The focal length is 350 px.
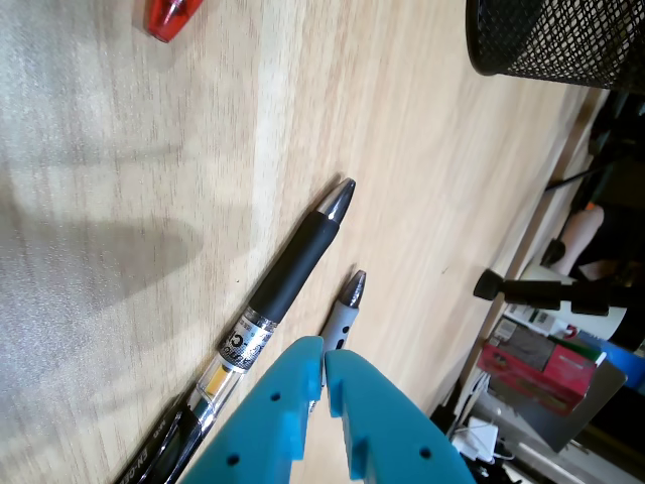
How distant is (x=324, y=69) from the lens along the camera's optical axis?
0.12 m

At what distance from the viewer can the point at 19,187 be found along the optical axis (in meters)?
0.08

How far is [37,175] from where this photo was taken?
78 mm

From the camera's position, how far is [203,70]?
94mm

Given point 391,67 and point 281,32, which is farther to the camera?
point 391,67

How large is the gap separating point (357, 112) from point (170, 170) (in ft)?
0.29

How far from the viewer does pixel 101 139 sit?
84 millimetres

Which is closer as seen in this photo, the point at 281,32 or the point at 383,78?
the point at 281,32

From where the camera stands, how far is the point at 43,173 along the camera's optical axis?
78 millimetres

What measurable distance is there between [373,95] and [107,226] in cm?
12.0

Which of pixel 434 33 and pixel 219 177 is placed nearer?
pixel 219 177

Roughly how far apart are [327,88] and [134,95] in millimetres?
72

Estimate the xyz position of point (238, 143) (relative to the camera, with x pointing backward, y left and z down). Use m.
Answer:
(-0.112, 0.018, -0.039)

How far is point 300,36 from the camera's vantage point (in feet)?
0.37

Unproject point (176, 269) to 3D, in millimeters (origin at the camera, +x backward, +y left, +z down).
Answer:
(-114, 38, 2)

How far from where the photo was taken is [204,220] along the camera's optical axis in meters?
0.11

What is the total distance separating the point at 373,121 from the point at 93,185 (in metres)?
0.12
